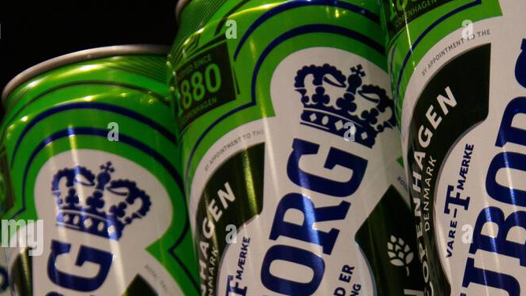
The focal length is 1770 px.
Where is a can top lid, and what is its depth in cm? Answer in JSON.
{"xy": [80, 60], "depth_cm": 48.0}
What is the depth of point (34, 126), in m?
0.471
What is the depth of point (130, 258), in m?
0.461
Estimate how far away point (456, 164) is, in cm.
40.4
